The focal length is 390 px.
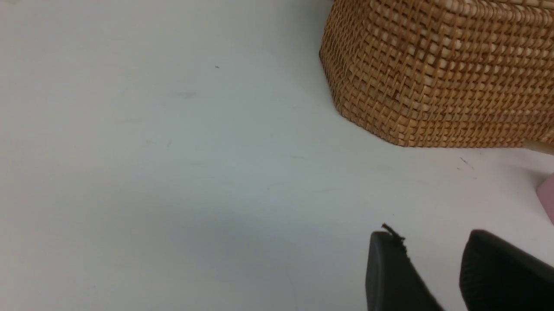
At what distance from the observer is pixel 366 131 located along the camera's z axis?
1.087 feet

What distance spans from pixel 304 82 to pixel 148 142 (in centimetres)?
15.6

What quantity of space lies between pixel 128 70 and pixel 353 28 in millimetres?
183

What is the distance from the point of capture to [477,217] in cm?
29.2

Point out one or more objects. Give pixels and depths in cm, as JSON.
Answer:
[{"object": "basket", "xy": [433, 77], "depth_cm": 27.2}]

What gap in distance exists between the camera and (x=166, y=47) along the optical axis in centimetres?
34.9

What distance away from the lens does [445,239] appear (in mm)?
271

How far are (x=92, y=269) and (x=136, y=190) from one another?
2.15 inches

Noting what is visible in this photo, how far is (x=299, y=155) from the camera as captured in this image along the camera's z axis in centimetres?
29.5

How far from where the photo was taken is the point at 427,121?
0.982 ft

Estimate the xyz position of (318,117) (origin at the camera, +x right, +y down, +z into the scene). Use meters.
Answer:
(0.034, -0.037, 0.331)

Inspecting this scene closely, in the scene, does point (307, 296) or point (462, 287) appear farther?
point (307, 296)

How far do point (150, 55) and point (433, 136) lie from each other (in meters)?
0.245

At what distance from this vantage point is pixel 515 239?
0.936 ft

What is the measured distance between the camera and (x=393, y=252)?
0.098 m

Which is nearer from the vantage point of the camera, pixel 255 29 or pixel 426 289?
pixel 426 289

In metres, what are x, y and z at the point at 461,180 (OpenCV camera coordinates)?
(0.147, 0.016, 0.316)
